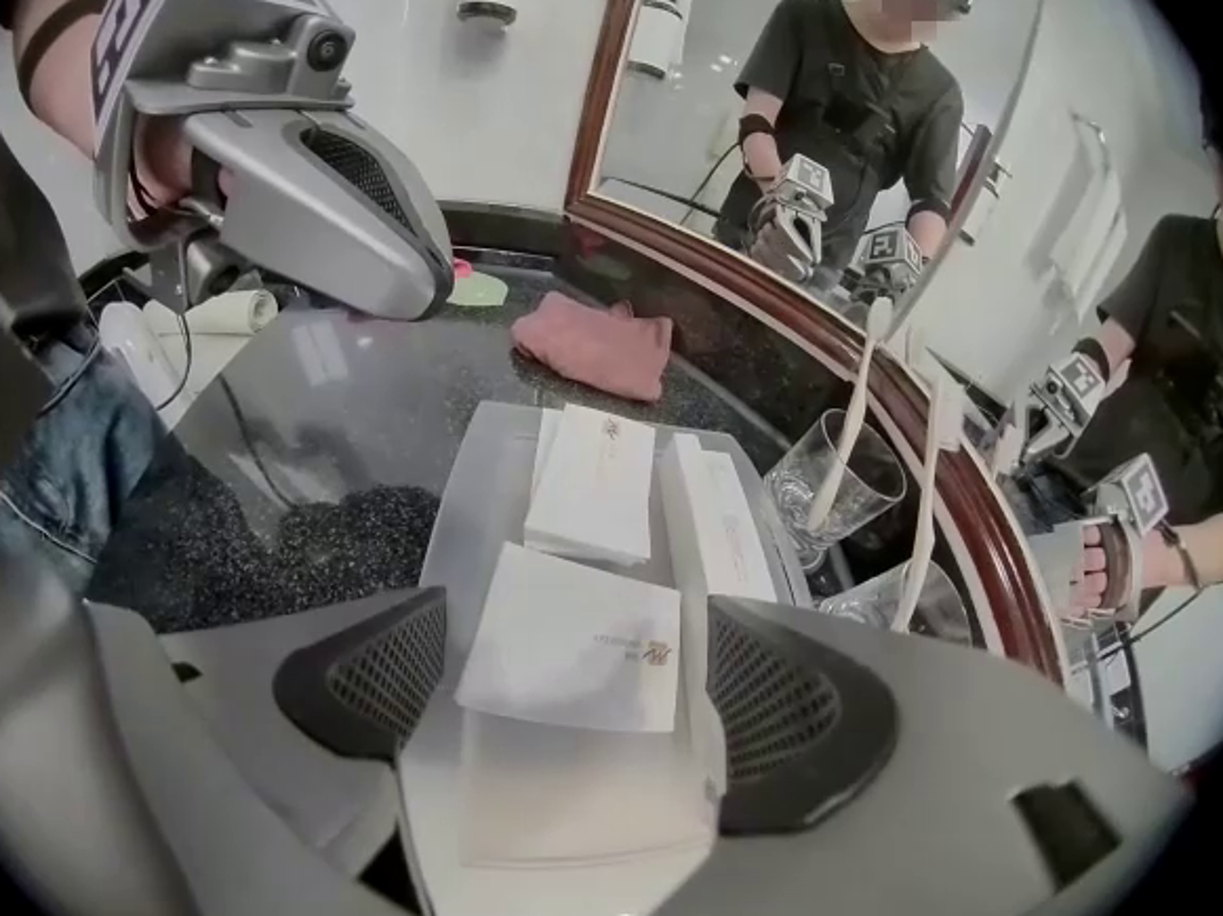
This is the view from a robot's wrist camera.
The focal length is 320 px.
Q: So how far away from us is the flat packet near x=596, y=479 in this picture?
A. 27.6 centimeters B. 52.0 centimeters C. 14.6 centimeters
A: C.
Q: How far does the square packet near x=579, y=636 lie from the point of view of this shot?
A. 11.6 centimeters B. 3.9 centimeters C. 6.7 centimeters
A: A.
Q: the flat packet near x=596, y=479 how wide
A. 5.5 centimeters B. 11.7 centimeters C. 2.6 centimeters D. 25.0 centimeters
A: A.
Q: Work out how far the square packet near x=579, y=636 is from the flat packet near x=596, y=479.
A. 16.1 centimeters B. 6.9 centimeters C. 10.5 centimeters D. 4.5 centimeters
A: B.
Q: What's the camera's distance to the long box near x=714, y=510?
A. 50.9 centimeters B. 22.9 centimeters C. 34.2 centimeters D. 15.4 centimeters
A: D.
